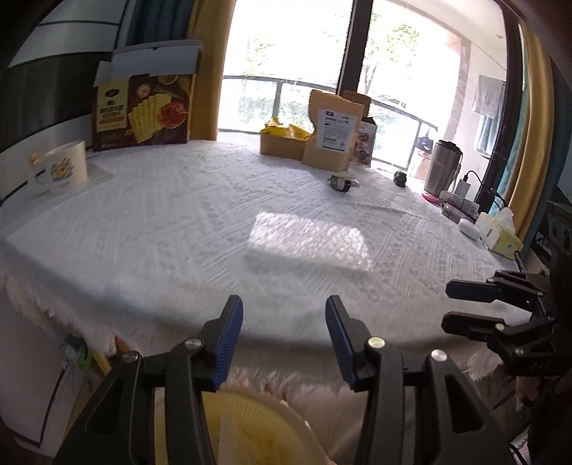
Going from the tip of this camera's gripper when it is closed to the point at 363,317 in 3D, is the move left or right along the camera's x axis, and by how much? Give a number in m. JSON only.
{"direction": "right", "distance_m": 0.067}

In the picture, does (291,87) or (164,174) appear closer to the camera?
(164,174)

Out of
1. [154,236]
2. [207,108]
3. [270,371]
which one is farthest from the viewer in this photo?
[207,108]

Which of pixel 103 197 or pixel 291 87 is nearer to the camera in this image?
pixel 103 197

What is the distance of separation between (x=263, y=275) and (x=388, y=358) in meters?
0.138

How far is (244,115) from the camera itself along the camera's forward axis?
80.22 inches

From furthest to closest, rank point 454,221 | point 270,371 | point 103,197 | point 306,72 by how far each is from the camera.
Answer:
1. point 306,72
2. point 454,221
3. point 103,197
4. point 270,371

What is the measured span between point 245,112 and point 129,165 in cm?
206.1

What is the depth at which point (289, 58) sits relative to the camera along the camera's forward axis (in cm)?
164.4

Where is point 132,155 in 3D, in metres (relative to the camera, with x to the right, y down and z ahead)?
(-0.378, -0.223, 0.425)

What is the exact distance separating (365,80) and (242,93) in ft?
4.306

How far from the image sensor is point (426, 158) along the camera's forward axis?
1824mm

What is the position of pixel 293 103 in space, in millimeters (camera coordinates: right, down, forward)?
(109, -1431, 1903)

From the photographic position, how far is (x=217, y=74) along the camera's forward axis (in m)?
0.509

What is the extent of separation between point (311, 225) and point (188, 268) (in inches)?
6.09

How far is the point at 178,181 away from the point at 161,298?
245mm

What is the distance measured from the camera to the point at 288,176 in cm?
41.3

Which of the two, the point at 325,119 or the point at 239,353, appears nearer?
the point at 239,353

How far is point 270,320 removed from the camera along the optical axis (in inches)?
6.08

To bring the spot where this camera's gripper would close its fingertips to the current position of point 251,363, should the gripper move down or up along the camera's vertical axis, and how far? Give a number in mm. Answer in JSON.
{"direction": "down", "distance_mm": 46}

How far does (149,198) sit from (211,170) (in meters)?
0.152

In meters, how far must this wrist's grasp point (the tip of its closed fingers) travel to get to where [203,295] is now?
0.068

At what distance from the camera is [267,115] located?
6.602ft

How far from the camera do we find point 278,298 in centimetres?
17.2

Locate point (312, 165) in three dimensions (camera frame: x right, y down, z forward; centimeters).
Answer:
(7.2, -18.8, 50.0)

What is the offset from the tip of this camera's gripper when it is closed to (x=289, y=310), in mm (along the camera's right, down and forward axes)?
(5, 16, 34)

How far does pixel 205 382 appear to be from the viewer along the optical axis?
0.201 feet
